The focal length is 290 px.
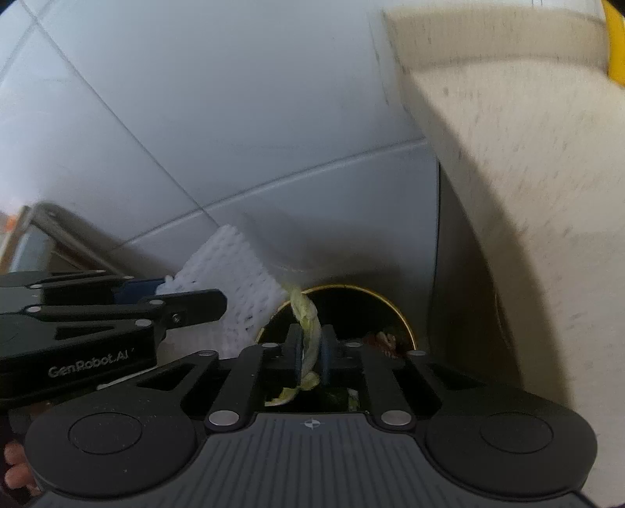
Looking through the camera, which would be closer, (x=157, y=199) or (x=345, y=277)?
(x=157, y=199)

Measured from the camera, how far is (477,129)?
0.118 metres

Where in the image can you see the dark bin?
[352, 313]

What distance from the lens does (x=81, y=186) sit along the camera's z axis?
0.698 feet

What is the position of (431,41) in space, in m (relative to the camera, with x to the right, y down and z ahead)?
(0.070, -0.136, 0.126)

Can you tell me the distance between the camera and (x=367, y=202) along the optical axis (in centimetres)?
27.5

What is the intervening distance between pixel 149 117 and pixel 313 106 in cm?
12.4

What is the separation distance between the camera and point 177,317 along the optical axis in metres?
0.141

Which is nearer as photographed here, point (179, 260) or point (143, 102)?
point (143, 102)

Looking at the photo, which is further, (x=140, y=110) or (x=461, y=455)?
(x=140, y=110)

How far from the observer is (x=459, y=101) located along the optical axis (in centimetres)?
13.0

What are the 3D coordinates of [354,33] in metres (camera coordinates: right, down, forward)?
(0.024, -0.144, 0.136)

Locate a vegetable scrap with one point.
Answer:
(309,324)

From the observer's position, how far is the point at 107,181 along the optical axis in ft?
0.706

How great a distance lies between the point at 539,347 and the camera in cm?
7.8

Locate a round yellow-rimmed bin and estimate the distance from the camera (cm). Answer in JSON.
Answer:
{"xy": [352, 291], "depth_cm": 40.2}

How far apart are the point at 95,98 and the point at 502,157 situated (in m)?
0.262

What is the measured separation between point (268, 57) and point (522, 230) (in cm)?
17.1

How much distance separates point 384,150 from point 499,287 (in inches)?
6.20

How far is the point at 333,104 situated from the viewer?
0.183 m
